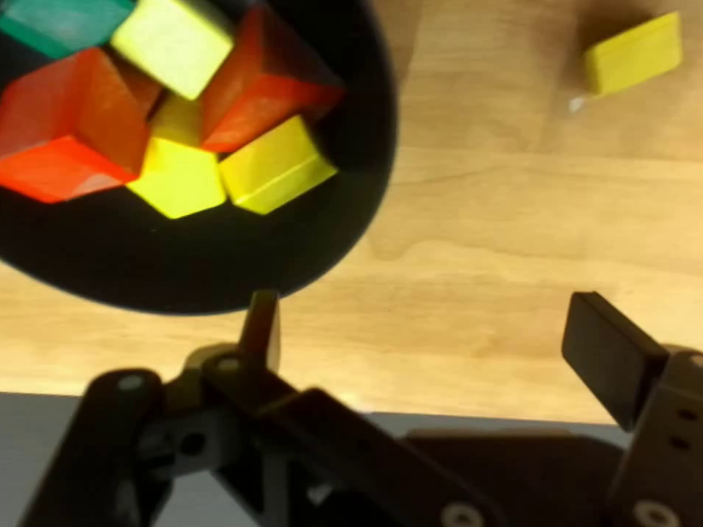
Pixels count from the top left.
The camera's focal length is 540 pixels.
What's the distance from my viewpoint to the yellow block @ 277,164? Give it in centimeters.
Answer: roughly 19.9 cm
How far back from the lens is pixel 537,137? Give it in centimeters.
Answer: roughly 24.4 cm
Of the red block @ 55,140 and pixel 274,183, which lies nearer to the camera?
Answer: the red block @ 55,140
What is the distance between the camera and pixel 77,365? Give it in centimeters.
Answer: roughly 36.6 cm
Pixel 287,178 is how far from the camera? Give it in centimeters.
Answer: roughly 20.2 cm
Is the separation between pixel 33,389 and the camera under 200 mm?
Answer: no
